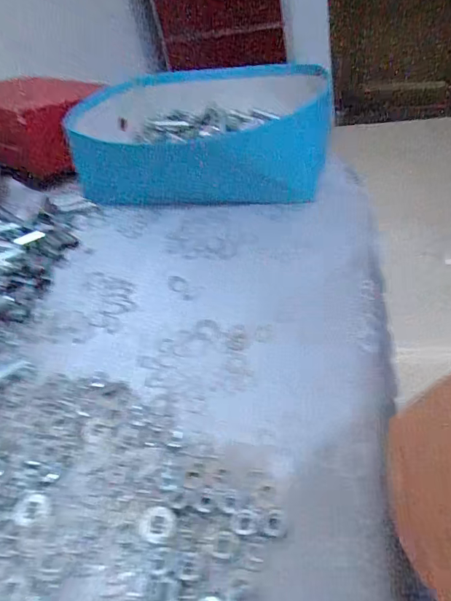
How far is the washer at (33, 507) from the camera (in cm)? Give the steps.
Opposite edges: (14, 509), (50, 509)
Physical size ≈ 2.0 cm
Apparent size = 50 - 14 = 36 px
Focal length ≈ 450 px
Depth = focal length · physical size / apparent size = 450 · 2.0 / 36 = 25.0 cm
